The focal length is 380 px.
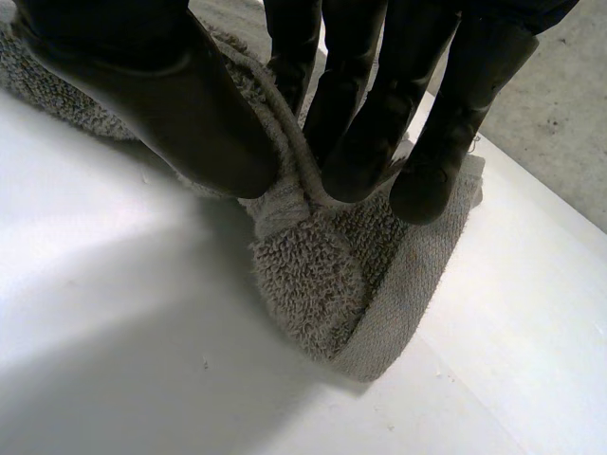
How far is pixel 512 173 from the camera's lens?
569 mm

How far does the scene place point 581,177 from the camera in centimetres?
56.7

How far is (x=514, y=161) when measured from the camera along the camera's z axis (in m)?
0.616

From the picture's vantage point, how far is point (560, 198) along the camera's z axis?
57.9 centimetres

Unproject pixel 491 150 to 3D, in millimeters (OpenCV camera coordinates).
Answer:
(312, -121, 604)

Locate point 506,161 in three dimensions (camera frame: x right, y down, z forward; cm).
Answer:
(33.3, -10.1, 59.8)

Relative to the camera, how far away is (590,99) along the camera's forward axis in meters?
0.541

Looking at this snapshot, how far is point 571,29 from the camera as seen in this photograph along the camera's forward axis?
0.539 metres

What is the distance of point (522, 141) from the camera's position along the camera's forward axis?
1.990 feet

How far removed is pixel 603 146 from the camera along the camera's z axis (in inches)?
21.38

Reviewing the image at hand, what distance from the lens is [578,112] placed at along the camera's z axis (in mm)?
553
